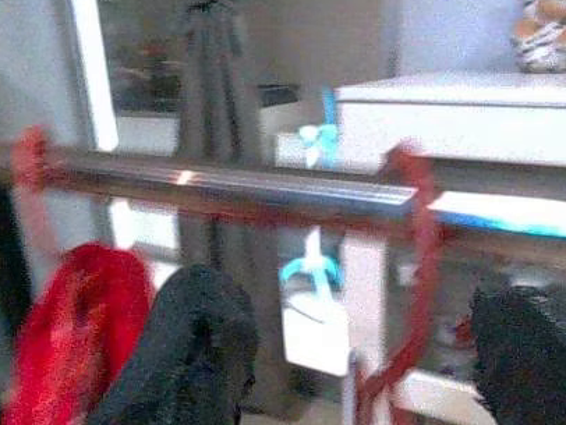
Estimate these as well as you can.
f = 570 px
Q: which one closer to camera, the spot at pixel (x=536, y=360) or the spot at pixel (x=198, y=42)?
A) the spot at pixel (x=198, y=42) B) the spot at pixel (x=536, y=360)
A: B) the spot at pixel (x=536, y=360)
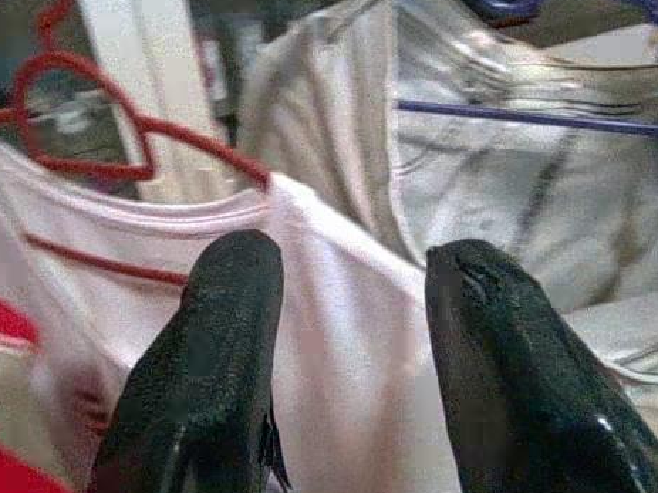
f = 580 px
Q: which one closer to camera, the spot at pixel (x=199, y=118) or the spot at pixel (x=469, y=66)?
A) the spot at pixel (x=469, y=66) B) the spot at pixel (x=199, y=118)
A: A) the spot at pixel (x=469, y=66)
